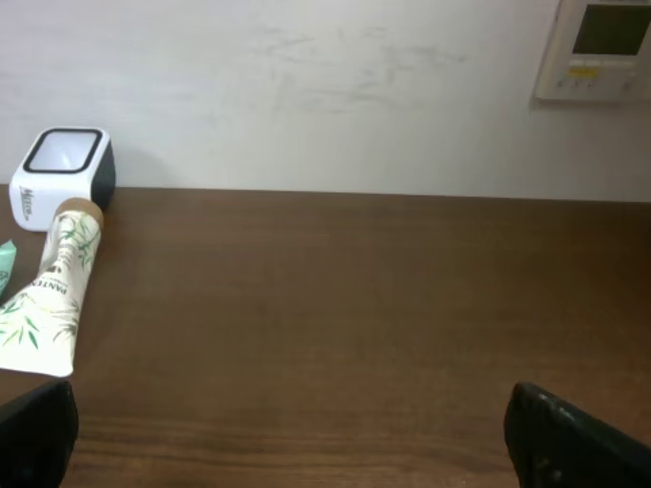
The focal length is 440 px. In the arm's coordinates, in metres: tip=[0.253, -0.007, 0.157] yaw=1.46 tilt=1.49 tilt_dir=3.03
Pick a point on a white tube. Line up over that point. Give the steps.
White tube: pixel (23, 340)
Where the gripper would land: below the image
Offset right in the image ≈ -0.187 m
Offset up in the image ≈ 0.169 m
Image right, in the arm's axes = (cos(yaw), sin(yaw)) = (cos(1.46), sin(1.46)) = (0.111, 0.994)
Image up, in the arm's axes = (-sin(yaw), cos(yaw)) = (-0.994, 0.111)
Move = offset right * image right + offset up * image up = -0.187 * (0.111, 0.994) + 0.169 * (-0.994, 0.111) = (-0.189, -0.167) m
New position = tip + move = (0.253, -0.007) + (-0.189, -0.167) = (0.064, -0.174) m
Distance to move = sqrt((-0.189)^2 + (-0.167)^2) = 0.252 m
Lined up before moving (within 0.02 m)? 0.252 >= 0.02, so no
